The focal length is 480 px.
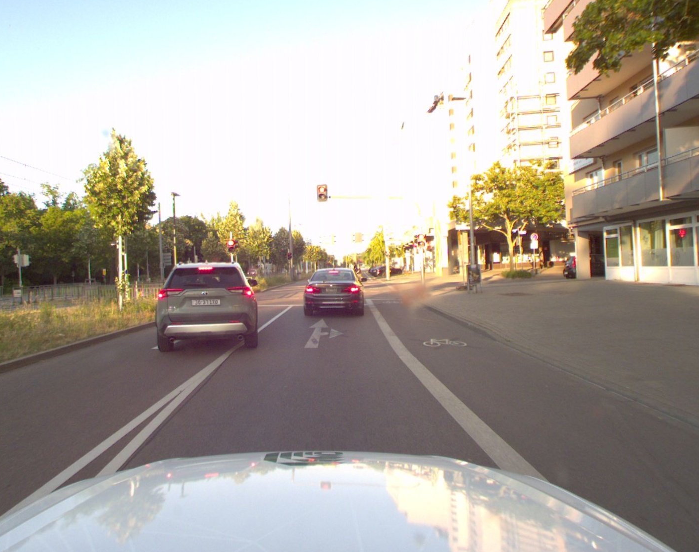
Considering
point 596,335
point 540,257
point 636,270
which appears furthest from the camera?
point 540,257

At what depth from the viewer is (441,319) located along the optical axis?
13.4m

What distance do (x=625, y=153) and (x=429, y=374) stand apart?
20.0 metres

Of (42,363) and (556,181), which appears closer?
(42,363)

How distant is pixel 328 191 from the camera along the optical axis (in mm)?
26320

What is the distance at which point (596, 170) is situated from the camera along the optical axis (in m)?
25.1

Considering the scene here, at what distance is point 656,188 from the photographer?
1764 centimetres

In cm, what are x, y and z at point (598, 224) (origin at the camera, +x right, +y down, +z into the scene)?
(1213, -255, 2554)

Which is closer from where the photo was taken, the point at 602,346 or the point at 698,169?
the point at 602,346

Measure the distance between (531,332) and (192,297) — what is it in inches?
257

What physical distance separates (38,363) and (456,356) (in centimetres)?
684

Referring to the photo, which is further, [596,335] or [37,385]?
[596,335]

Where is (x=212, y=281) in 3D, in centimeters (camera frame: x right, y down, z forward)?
(-270, 11, 904)

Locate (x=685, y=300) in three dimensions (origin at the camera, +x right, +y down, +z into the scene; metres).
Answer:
(8.26, 0.59, 13.13)

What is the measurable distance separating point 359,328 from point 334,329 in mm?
668

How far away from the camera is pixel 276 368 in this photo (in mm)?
7119

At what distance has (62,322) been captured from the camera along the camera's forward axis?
1168 centimetres

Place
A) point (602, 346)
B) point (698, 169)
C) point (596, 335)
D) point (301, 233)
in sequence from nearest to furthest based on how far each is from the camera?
point (602, 346), point (596, 335), point (698, 169), point (301, 233)

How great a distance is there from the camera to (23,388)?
579cm

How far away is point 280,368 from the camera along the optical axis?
7.14 metres

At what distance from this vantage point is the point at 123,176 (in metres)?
14.8

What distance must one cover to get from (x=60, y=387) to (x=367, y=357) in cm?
451

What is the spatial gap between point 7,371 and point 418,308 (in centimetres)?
1257
